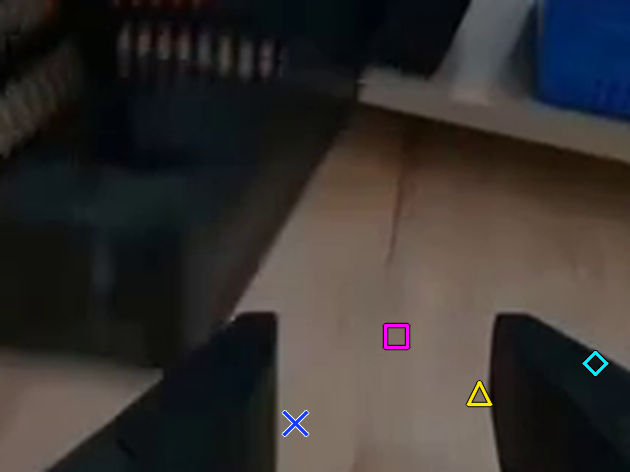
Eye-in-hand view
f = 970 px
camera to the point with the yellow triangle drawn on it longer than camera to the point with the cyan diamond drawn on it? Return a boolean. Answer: True
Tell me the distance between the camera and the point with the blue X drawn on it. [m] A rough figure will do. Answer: 0.33m.
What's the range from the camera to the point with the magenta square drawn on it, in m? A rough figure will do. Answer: 0.36m.
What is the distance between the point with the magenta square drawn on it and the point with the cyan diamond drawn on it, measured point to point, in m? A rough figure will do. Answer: 0.27m.
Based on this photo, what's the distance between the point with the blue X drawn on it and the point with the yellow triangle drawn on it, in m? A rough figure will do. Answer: 0.07m.
